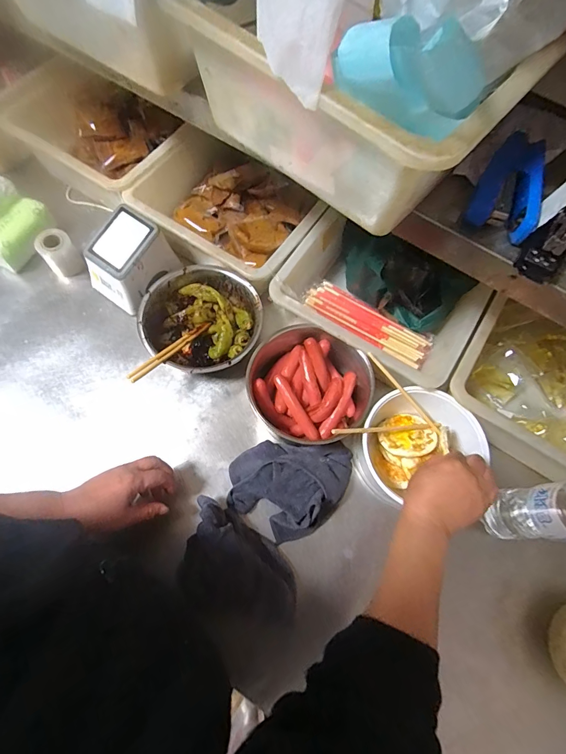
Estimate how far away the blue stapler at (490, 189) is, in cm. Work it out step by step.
Opposite edges: (519, 131), (477, 227)
Physical size ≈ 10.0 cm
Apparent size = √((519 - 477)² + (227 - 131)²) = 105 px
Focal length ≈ 380 px
Distance from the camera = focal length · physical size / apparent size = 380 · 10.0 / 105 = 36.2 cm
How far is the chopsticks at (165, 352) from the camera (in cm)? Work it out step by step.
Opposite edges: (128, 380), (209, 324)
Physical size ≈ 14.6 cm
Apparent size = √((209 - 128)² + (380 - 324)²) = 98 px
Distance from the camera = focal length · physical size / apparent size = 380 · 14.6 / 98 = 56.6 cm
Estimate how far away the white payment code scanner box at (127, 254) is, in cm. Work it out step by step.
Opposite edges: (156, 225), (102, 295)
Physical size ≈ 14.3 cm
Apparent size = √((156 - 102)² + (295 - 225)²) = 88 px
Distance from the camera = focal length · physical size / apparent size = 380 · 14.3 / 88 = 61.8 cm
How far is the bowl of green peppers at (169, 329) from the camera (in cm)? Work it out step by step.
Opposite edges: (137, 319), (263, 319)
Physical size ≈ 20.1 cm
Apparent size = 263 - 137 = 126 px
Distance from the camera = focal length · physical size / apparent size = 380 · 20.1 / 126 = 60.6 cm
